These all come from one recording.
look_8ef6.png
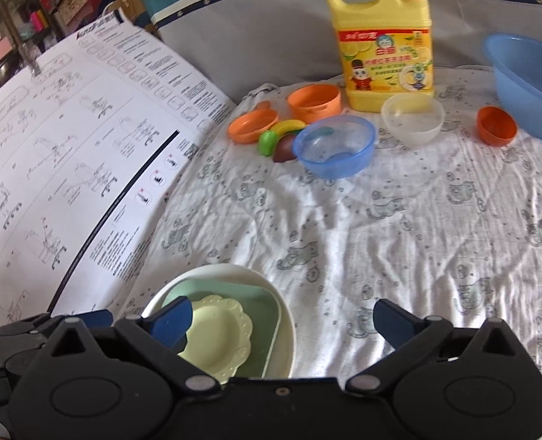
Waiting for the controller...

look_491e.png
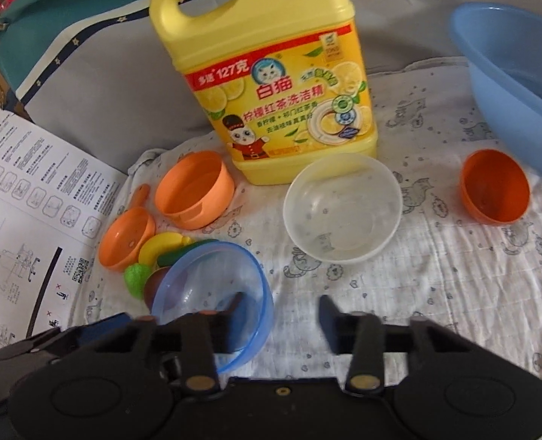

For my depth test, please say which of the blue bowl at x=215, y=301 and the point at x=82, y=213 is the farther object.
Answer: The point at x=82, y=213
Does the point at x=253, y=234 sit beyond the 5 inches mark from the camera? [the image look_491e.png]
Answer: Yes
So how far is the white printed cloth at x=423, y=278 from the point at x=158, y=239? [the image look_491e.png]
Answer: 10.1 inches
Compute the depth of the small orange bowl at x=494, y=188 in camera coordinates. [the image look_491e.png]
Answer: 7.2 inches
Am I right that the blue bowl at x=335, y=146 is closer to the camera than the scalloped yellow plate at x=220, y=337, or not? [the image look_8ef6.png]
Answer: No
